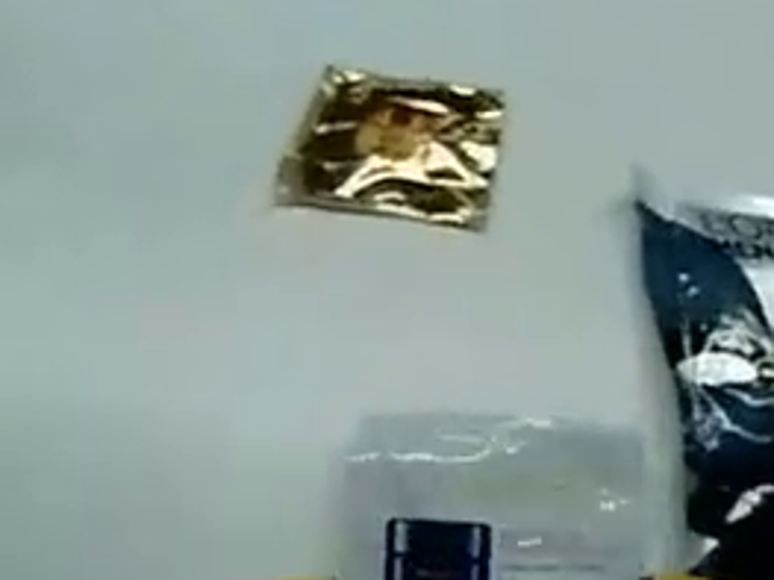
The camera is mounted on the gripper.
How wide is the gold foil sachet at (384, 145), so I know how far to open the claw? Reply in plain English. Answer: My estimate is 2.5 inches.
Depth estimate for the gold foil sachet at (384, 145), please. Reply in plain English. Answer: I'd say 7.4 inches.
